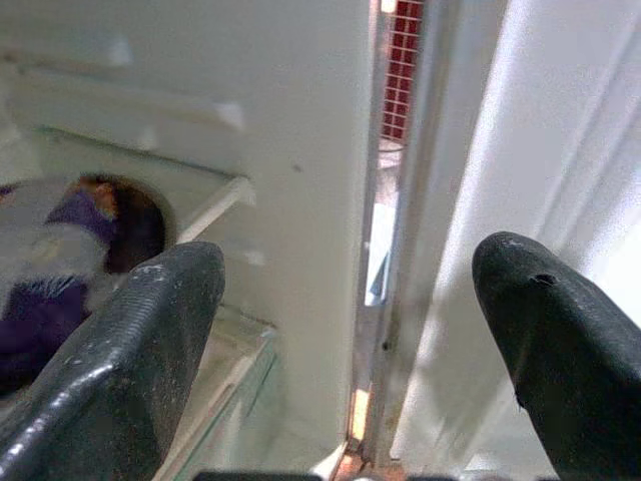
Along the camera's viewing axis, the point at (332, 431) is 55.9 cm out.
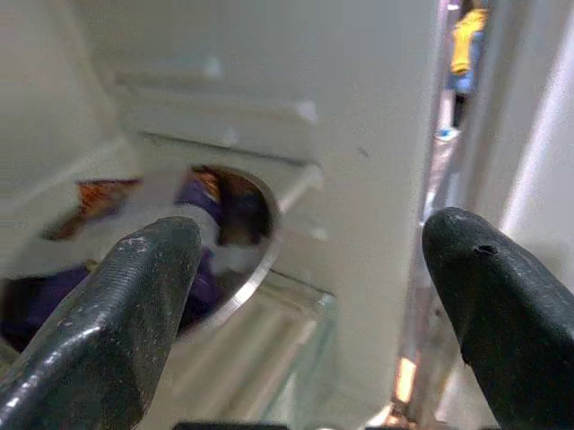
Along the camera's viewing axis, the point at (226, 396) is 34.2 cm out.
